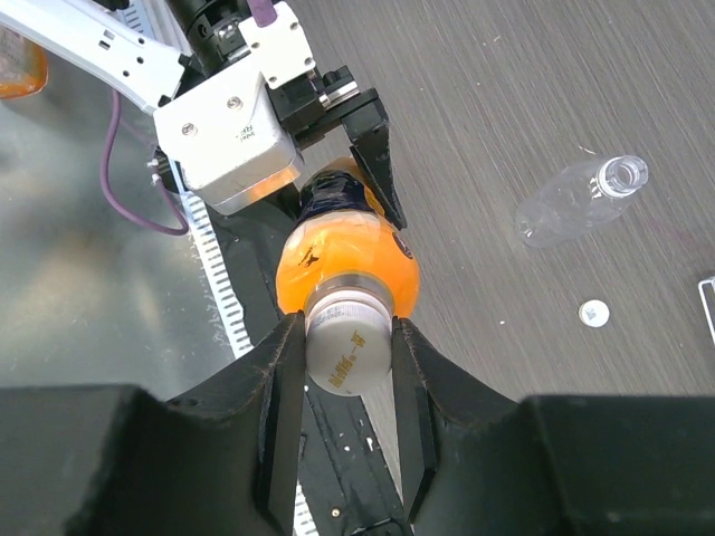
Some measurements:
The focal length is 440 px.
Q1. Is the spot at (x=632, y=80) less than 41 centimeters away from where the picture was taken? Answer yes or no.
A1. no

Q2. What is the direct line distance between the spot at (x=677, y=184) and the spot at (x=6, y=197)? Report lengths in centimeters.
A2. Estimated: 87.2 centimeters.

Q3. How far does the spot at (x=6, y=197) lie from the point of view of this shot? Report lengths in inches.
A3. Looks like 23.3 inches.

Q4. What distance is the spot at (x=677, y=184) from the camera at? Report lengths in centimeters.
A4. The camera is 52.6 centimeters from the spot at (x=677, y=184).

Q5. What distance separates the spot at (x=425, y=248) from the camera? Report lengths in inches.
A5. Roughly 21.3 inches from the viewpoint.

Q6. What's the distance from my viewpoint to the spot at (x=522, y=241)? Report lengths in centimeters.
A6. Its depth is about 53.2 centimeters.

